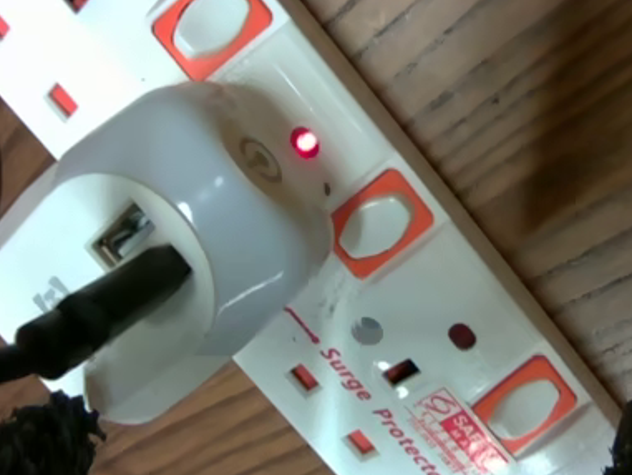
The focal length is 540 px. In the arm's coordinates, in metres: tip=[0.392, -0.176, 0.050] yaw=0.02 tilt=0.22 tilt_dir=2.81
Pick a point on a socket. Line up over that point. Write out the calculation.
Socket: pixel (395, 354)
Where the gripper would land: (385, 334)
Offset right in the picture ≈ 0.003 m
Offset up in the picture ≈ -0.005 m
Picture right, in the arm's axes = (cos(yaw), sin(yaw)) = (cos(0.02), sin(0.02)) = (1.000, 0.020)
Picture up, in the arm's axes = (-sin(yaw), cos(yaw)) = (-0.020, 1.000)
Move = offset right * picture right + offset up * picture up = 0.003 * (1.000, 0.020) + (-0.005) * (-0.020, 1.000) = (0.003, -0.005) m
Goal = tip + move = (0.392, -0.176) + (0.003, -0.005) = (0.395, -0.181) m
Distance to move = sqrt(0.003^2 + (-0.005)^2) = 0.006 m
Lined up already (within 0.02 m)? 0.006 < 0.02, so yes
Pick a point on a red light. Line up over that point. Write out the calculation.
Red light: pixel (307, 143)
Where the gripper would land: (385, 334)
Offset right in the picture ≈ -0.018 m
Offset up in the picture ≈ 0.043 m
Picture right, in the arm's axes = (cos(yaw), sin(yaw)) = (cos(0.02), sin(0.02)) = (1.000, 0.020)
Picture up, in the arm's axes = (-sin(yaw), cos(yaw)) = (-0.020, 1.000)
Move = offset right * picture right + offset up * picture up = -0.018 * (1.000, 0.020) + 0.043 * (-0.020, 1.000) = (-0.019, 0.043) m
Goal = tip + move = (0.392, -0.176) + (-0.019, 0.043) = (0.373, -0.133) m
Distance to move = sqrt((-0.019)^2 + 0.043^2) = 0.047 m
Lined up already (within 0.02 m)? 0.047 >= 0.02, so no
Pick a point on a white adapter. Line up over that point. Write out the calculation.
White adapter: pixel (199, 215)
Where the gripper would land: (385, 334)
Offset right in the picture ≈ -0.026 m
Offset up in the picture ≈ 0.038 m
Picture right, in the arm's axes = (cos(yaw), sin(yaw)) = (cos(0.02), sin(0.02)) = (1.000, 0.020)
Picture up, in the arm's axes = (-sin(yaw), cos(yaw)) = (-0.020, 1.000)
Move = offset right * picture right + offset up * picture up = -0.026 * (1.000, 0.020) + 0.038 * (-0.020, 1.000) = (-0.027, 0.037) m
Goal = tip + move = (0.392, -0.176) + (-0.027, 0.037) = (0.365, -0.139) m
Distance to move = sqrt((-0.027)^2 + 0.037^2) = 0.046 m
Lined up already (within 0.02 m)? 0.046 >= 0.02, so no
